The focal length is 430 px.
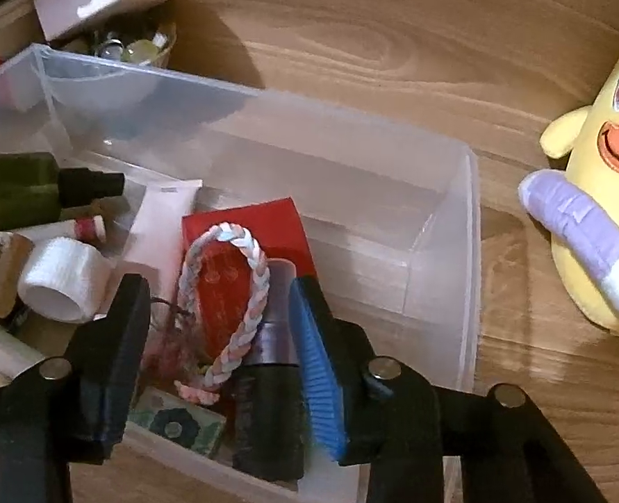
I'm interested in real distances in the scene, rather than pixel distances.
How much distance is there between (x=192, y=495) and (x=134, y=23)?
29.1 centimetres

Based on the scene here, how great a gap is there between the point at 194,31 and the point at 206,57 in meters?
0.023

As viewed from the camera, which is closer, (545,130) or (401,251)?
(401,251)

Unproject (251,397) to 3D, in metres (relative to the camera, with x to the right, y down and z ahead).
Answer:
(-0.019, 0.054, 0.150)

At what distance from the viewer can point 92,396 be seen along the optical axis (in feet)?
0.228

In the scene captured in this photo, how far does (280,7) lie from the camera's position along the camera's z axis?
26.4 cm

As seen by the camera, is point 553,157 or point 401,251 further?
point 553,157

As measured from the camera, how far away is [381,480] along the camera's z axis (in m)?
0.061

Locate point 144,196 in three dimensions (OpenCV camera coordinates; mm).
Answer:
(-94, -30, 230)

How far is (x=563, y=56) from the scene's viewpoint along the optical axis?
238 mm

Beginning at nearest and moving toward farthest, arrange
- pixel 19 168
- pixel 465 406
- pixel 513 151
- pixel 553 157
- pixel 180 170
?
pixel 465 406 → pixel 19 168 → pixel 180 170 → pixel 553 157 → pixel 513 151

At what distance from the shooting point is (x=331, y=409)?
82 millimetres

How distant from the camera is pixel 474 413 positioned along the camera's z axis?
0.269ft

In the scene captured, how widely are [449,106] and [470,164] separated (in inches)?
5.24

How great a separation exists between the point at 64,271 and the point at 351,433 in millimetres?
137

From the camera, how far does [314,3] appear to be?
0.847 ft

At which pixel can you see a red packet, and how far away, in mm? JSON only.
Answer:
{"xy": [265, 221], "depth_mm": 202}

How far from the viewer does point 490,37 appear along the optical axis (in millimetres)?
246

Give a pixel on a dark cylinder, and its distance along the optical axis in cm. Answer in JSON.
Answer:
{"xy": [272, 416], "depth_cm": 14.7}
